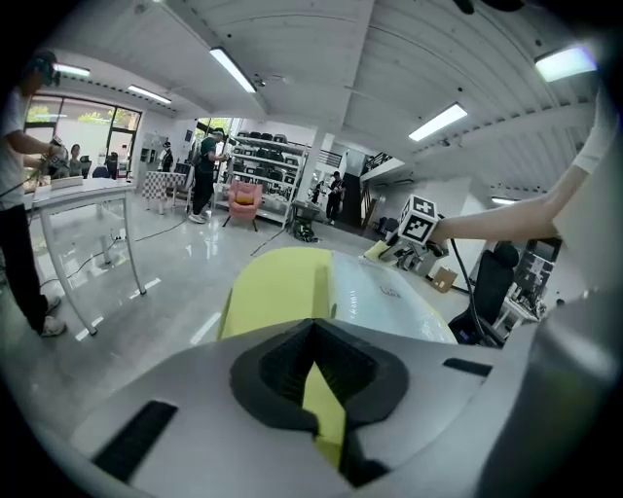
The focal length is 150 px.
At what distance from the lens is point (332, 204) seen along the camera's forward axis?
4342 millimetres

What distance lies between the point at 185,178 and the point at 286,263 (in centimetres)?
337.1

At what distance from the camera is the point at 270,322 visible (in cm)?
20.8

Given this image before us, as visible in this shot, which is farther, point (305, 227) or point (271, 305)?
point (305, 227)

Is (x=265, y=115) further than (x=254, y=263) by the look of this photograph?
Yes

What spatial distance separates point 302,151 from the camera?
280.9 centimetres

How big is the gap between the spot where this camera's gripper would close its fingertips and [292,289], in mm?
201

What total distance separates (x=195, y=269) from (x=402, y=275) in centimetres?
348.1

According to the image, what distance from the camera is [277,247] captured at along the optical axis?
227.7 cm

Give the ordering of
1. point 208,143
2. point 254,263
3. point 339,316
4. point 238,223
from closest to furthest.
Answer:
point 339,316 < point 254,263 < point 208,143 < point 238,223

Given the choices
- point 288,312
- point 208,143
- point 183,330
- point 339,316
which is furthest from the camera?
point 208,143

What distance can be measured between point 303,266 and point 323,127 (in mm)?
3881

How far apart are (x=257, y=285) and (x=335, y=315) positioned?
159 mm

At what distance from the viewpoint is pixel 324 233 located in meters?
3.721

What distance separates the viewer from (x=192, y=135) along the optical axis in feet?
12.132

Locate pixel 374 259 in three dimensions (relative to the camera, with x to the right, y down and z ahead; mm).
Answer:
(187, 32, 415)

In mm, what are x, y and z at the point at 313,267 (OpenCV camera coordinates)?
(8, 57, 424)

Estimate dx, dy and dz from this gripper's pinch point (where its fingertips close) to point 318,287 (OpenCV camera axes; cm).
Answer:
(1.0, 3.9, 23.0)

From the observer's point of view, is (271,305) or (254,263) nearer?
(271,305)

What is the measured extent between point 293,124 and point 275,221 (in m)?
2.536

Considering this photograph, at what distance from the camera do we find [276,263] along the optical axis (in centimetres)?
37.9

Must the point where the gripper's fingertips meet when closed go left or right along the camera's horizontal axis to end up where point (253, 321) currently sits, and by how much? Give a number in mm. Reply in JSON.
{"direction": "left", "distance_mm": 94}

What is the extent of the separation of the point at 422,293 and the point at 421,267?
105.2 cm

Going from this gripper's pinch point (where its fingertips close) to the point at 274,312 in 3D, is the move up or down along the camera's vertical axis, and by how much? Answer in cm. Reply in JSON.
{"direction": "down", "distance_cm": 5.4}

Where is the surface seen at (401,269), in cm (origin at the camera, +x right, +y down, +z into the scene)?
(210.1, 50.2, 309.4)

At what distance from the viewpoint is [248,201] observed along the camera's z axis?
8.527 ft

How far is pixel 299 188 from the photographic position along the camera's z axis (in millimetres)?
3418
